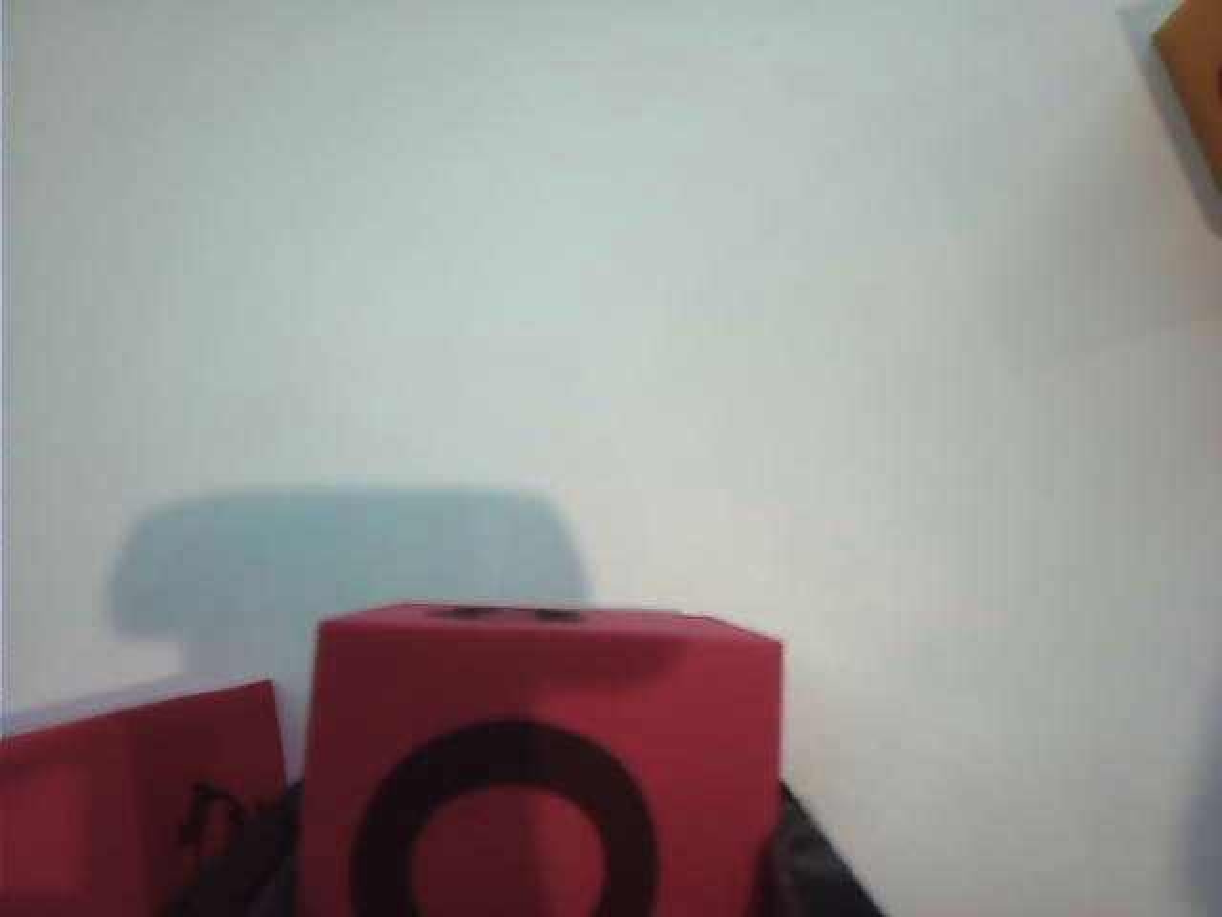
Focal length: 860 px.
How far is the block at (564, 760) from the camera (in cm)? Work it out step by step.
Actual size ≈ 4.7 cm
Edge pixels: (306, 760), (778, 760)
Size in pixels = 778 − 306 = 472 px
Depth = focal length × actual size ÷ size in pixels = 860 × 4.7 ÷ 472 = 8.6 cm
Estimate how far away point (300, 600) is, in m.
0.16
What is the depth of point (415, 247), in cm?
17.1
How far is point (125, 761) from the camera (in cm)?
10.7
